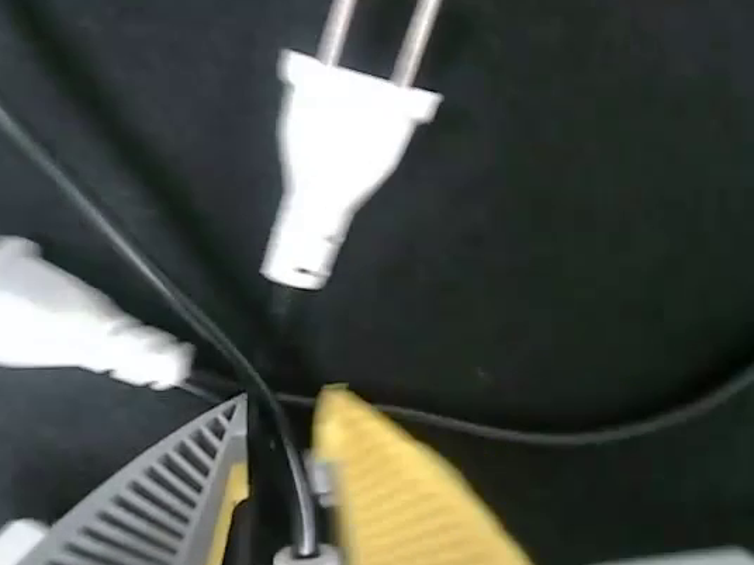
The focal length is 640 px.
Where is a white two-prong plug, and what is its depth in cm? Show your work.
Pixel: (339, 127)
Edges: (278, 130), (410, 141)
Span in the image = sqrt((410 - 278)^2 + (141 - 130)^2) = 132 px
Real span ≈ 2.0 cm
Depth = focal length * real span / span in the image = 640 * 2.0 / 132 = 9.7 cm
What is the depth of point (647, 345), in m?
0.108
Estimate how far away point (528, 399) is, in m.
0.111
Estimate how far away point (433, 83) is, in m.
0.095
